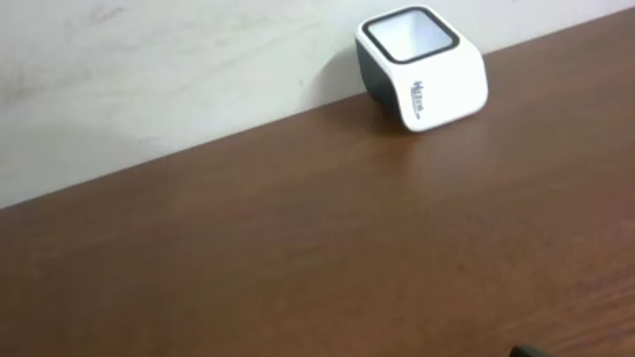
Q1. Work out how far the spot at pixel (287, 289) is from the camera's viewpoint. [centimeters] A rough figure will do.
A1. Somewhere near 38cm.

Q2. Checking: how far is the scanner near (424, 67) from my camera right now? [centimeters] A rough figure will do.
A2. Maybe 52cm.

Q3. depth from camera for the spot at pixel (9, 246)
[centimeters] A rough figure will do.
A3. Estimated at 51cm.

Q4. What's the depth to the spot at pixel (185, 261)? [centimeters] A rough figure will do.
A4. I'd estimate 43cm.

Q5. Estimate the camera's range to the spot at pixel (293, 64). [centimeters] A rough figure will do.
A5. It's roughly 62cm from the lens.

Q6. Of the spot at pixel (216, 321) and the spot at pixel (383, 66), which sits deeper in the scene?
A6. The spot at pixel (383, 66), by depth.

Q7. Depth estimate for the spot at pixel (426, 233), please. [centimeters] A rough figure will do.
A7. Around 40cm.

